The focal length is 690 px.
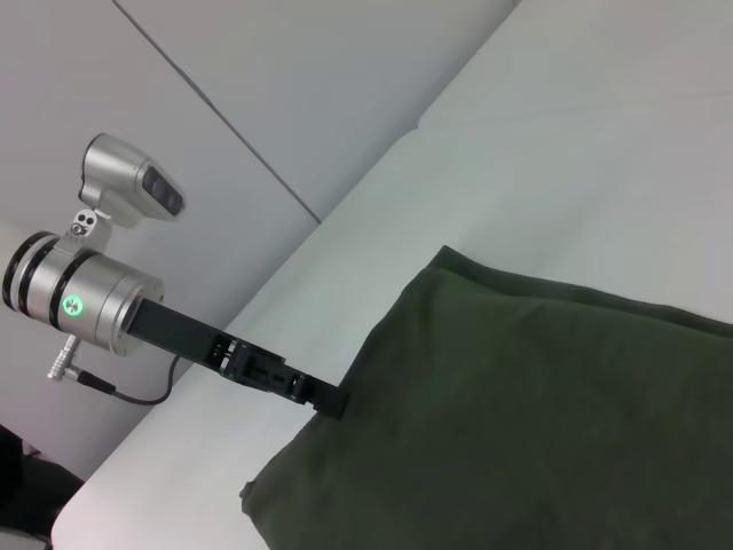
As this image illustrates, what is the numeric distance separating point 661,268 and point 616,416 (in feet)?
0.328

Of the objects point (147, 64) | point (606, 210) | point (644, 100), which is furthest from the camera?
point (147, 64)

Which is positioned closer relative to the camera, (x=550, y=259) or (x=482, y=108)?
(x=550, y=259)

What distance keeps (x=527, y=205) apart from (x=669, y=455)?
262mm

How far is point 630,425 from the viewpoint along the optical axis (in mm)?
321

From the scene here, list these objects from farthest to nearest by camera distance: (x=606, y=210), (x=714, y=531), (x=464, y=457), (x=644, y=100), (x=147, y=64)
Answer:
(x=147, y=64), (x=644, y=100), (x=606, y=210), (x=464, y=457), (x=714, y=531)

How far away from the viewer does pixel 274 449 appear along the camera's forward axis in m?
0.526

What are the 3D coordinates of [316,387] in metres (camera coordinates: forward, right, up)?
(0.474, -0.038, -0.075)

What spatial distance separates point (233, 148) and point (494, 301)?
1.434ft

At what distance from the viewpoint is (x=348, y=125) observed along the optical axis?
831 millimetres

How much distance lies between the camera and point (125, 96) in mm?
722

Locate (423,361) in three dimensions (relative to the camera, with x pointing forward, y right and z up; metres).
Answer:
(0.452, 0.033, -0.055)

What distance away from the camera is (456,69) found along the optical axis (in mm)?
883

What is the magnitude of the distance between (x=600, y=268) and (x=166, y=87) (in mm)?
516

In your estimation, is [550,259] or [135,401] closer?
[550,259]

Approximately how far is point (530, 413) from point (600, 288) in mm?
91

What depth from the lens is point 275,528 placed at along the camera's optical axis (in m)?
0.442

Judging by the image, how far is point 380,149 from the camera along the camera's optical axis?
33.53 inches

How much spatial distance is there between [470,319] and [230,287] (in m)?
0.416

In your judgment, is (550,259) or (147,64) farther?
(147,64)

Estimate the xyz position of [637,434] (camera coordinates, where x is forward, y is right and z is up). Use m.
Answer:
(0.316, 0.119, -0.071)

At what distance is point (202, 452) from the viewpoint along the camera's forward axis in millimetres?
604

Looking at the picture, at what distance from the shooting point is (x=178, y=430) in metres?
0.671
